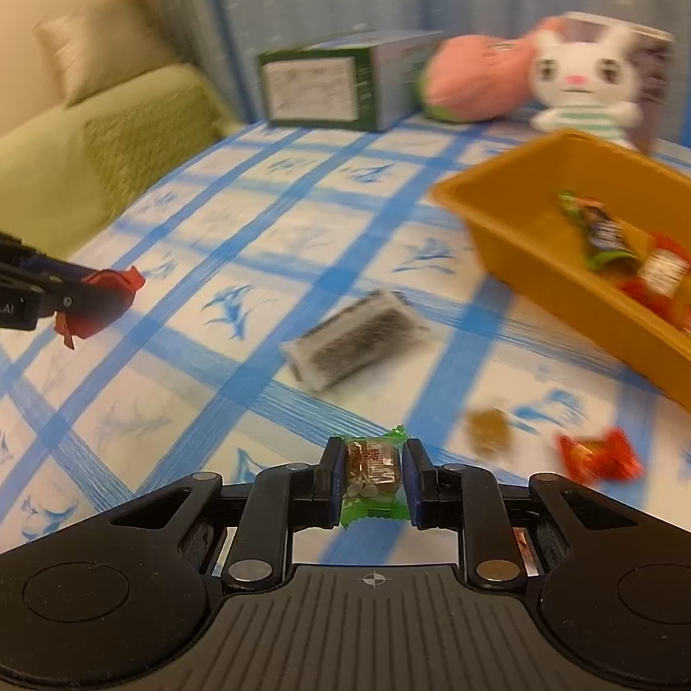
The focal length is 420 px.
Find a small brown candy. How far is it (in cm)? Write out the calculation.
Pixel: (491, 428)
Edges: (467, 436), (511, 429)
Apparent size = √((511 − 467)² + (436 − 429)²) = 45 px
Physical size ≈ 2.5 cm
Depth = focal length × physical size ÷ apparent size = 420 × 2.5 ÷ 45 = 23.3 cm
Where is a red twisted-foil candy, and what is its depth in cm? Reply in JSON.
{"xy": [599, 457], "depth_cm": 18.7}
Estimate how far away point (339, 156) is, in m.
0.480
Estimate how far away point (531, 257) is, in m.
0.242
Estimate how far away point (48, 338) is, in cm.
31.9
